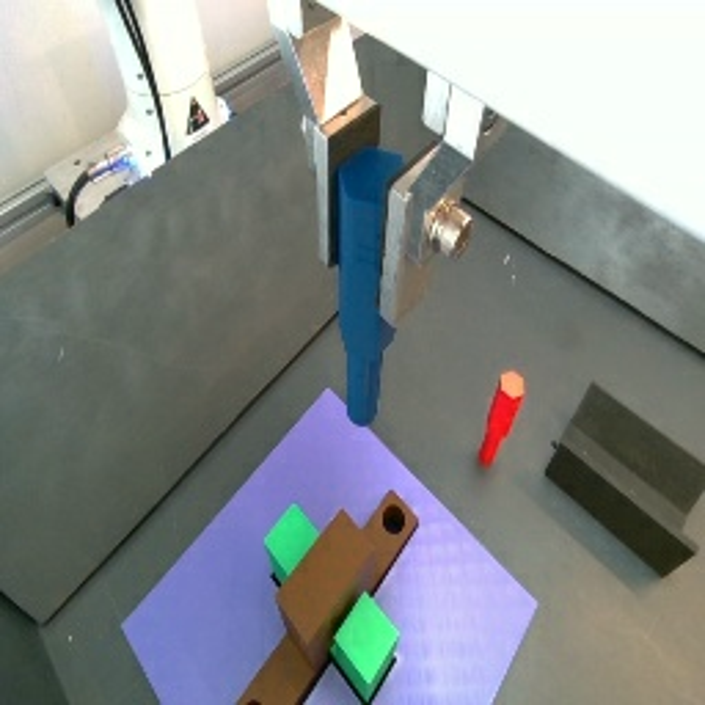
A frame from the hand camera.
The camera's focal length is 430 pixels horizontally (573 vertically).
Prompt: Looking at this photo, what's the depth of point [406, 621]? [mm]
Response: 328 millimetres

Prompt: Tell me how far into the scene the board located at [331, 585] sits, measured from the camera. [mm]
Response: 264 millimetres

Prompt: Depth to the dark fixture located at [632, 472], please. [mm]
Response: 435 millimetres

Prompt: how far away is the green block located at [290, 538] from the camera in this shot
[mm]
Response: 305 millimetres

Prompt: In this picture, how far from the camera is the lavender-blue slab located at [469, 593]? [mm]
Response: 337 millimetres

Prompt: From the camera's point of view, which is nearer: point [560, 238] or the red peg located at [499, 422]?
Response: the red peg located at [499, 422]

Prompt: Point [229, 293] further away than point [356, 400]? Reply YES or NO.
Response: YES

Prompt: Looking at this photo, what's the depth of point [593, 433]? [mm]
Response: 452 millimetres

